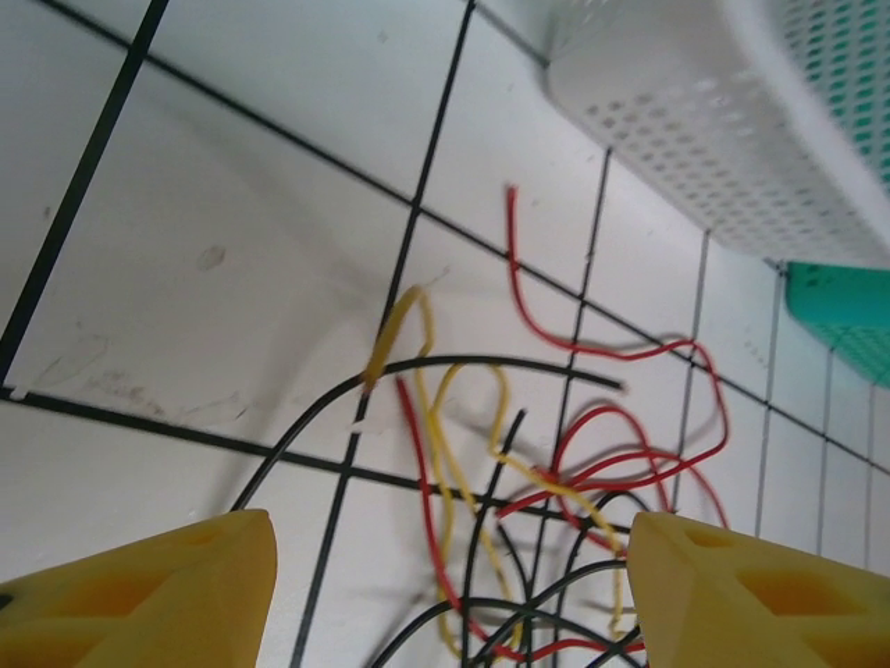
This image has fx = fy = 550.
* **the teal basket seen at column 842, row 302 left/right of gripper:** Right.
* **the white basket seen at column 705, row 91 in-plane TCP correction:** Right by 3.7 inches; up by 2.5 inches.
* **fingertips to the teal basket seen at column 842, row 302 along approach axis:** 10.5 inches.
* **forward gap from fingertips along the gripper's pointing direction to the white basket seen at column 705, row 91:** 5.9 inches.
